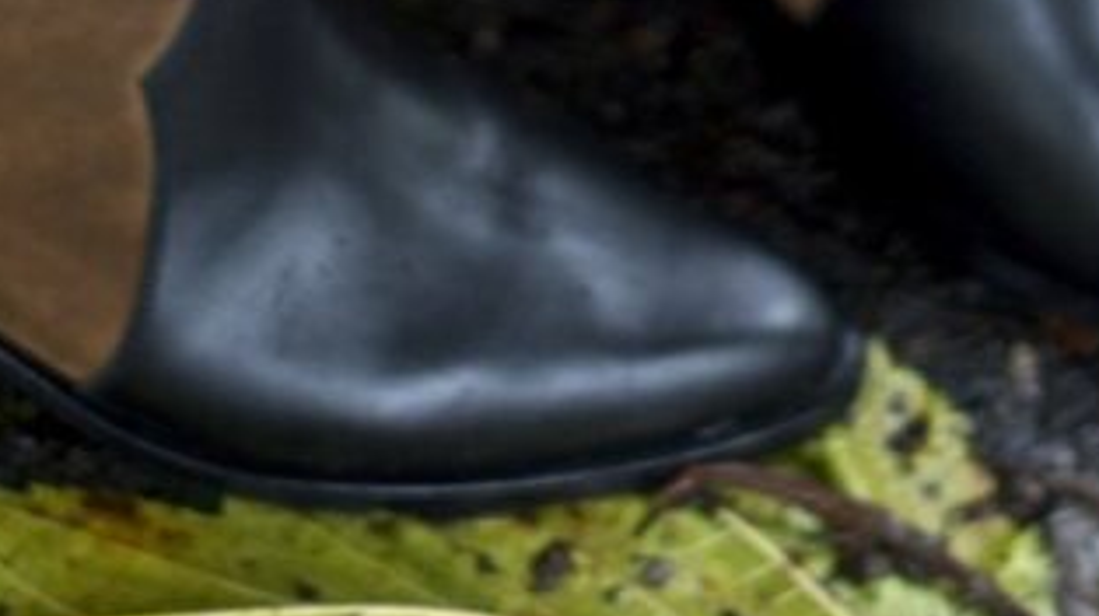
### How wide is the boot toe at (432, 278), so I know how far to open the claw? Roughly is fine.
0.08 m

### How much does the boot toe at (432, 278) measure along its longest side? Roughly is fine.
0.13 m

